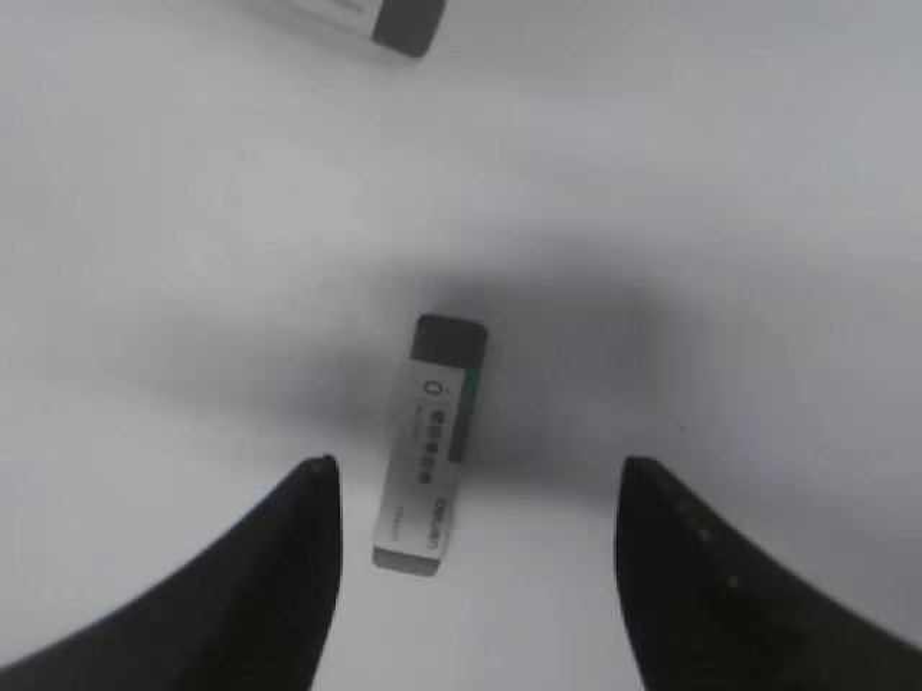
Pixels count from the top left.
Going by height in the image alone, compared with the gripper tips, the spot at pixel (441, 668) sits lower.
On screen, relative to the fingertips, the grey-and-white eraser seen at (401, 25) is higher.
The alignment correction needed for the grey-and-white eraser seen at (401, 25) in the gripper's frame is 1 centimeter to the left and 8 centimeters up.
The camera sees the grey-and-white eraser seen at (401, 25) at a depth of 13 centimeters.
